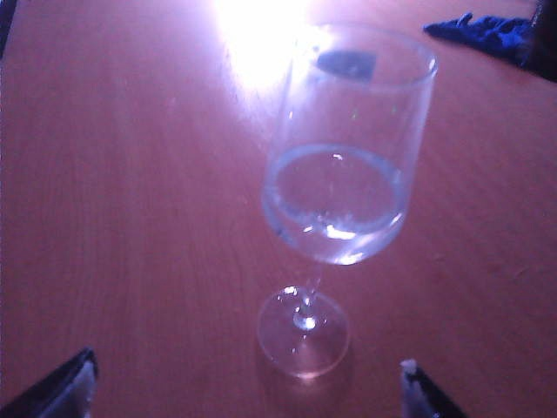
Q1. dist the point at [463, 354] to the point at [515, 297] in centimetres?
A1. 8.6 cm or so.

Q2. Give the depth of the point at [224, 297] relative to the camera. Measure in centimetres.
A2. Depth: 33.5 cm.

Q3. What distance separates the point at [254, 19] from the camera in centimetres?
A3. Maybe 75.5 cm.

Q4. Between the point at [184, 134] and the point at [254, 19], how far is it in centimetres?
A4. About 38.4 cm.

